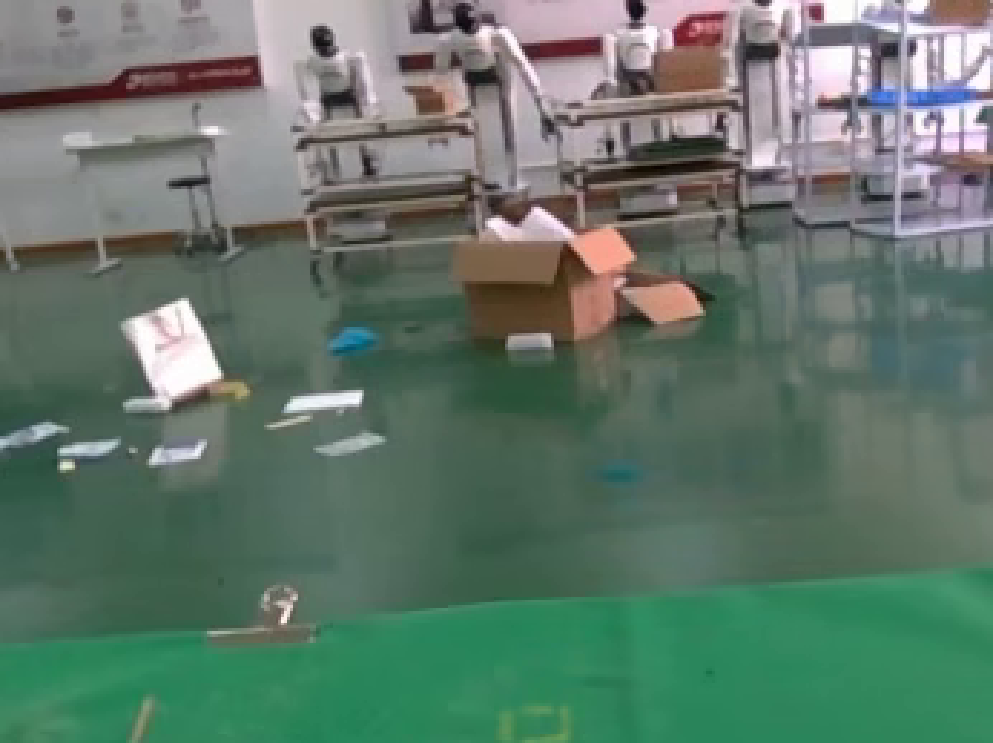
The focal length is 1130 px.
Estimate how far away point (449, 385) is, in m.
4.138
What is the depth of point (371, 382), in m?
4.246
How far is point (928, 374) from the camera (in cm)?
388.4
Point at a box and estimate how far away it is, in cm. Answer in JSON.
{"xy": [523, 285], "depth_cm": 431.4}
